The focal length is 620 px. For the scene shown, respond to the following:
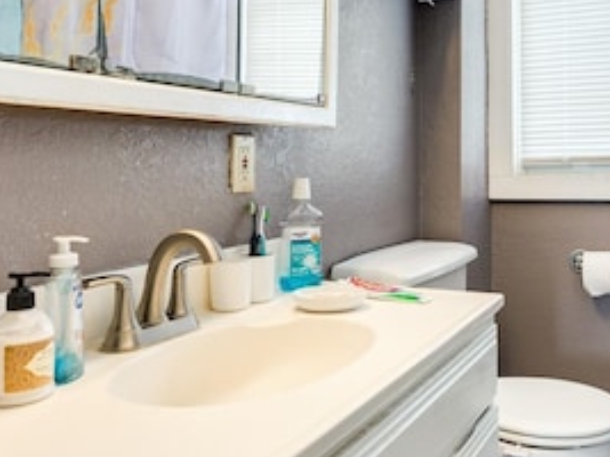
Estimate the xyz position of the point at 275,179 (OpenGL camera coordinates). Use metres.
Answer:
(-0.05, 0.11, -1.41)

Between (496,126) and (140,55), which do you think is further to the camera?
(496,126)

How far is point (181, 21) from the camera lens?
112 cm

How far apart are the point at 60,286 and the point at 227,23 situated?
0.58 metres

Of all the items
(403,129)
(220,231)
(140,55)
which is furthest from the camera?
(403,129)

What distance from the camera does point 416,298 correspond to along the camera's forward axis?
124 centimetres

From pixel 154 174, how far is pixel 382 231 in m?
0.82

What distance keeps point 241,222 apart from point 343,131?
0.44 metres

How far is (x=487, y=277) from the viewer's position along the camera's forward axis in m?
2.16

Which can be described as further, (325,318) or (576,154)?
(576,154)

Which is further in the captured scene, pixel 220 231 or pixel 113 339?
pixel 220 231

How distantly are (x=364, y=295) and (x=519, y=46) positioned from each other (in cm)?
132

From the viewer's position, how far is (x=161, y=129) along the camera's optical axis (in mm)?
1137

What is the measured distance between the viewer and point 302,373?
1094mm

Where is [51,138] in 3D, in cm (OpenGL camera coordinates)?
(-34, 13, -96)

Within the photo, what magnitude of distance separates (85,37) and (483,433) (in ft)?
3.04

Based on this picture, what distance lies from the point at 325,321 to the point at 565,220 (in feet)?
4.15

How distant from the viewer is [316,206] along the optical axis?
60.1 inches

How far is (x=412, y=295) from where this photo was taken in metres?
1.26

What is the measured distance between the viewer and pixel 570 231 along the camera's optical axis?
2.02 m

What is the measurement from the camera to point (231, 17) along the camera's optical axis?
122cm

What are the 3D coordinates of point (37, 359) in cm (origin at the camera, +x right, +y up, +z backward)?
(-29, -14, -81)

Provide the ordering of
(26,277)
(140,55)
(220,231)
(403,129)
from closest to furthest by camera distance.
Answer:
(26,277) < (140,55) < (220,231) < (403,129)
